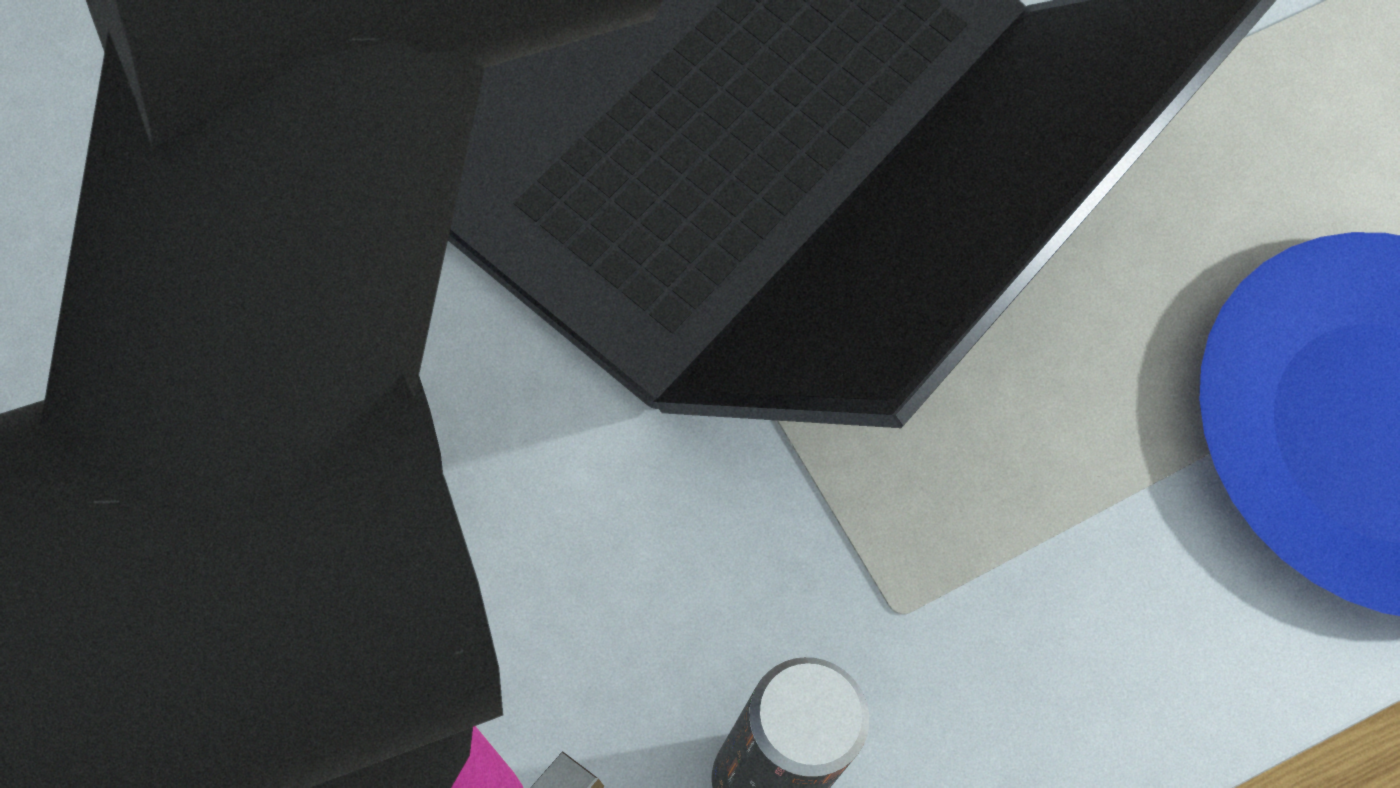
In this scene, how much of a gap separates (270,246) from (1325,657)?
0.842m

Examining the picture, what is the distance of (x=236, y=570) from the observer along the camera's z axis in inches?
16.91

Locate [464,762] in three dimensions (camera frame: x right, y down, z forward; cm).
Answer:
(-5.5, 8.6, 51.1)

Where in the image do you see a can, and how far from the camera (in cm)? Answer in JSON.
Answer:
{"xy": [795, 729], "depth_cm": 94.8}

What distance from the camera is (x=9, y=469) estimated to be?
436 millimetres

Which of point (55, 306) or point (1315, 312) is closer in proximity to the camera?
point (55, 306)

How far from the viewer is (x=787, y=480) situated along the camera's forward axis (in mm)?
1137

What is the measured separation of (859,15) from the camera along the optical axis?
123.8cm

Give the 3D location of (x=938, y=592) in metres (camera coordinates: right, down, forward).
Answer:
(0.122, 0.102, 1.122)

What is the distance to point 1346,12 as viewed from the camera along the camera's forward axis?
4.248 feet

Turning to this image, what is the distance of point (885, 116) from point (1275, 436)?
0.274 m

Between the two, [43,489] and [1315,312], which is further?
[1315,312]

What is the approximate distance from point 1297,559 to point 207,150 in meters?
0.832

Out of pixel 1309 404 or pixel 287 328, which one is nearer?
pixel 287 328

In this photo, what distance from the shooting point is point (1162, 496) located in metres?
1.161

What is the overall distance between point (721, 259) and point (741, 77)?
11.3cm

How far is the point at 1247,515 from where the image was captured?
1136mm

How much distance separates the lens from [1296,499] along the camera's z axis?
116.0 cm
